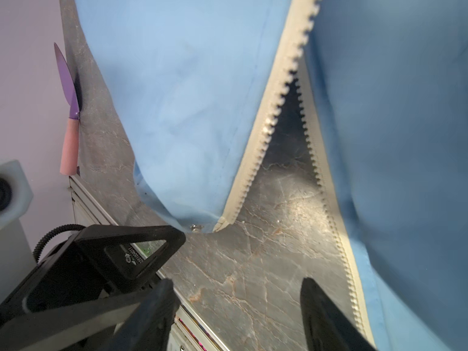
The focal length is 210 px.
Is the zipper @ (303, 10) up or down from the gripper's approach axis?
Up.
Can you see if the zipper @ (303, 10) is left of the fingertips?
Nope.
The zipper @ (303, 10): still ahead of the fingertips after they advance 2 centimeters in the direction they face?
Nope.
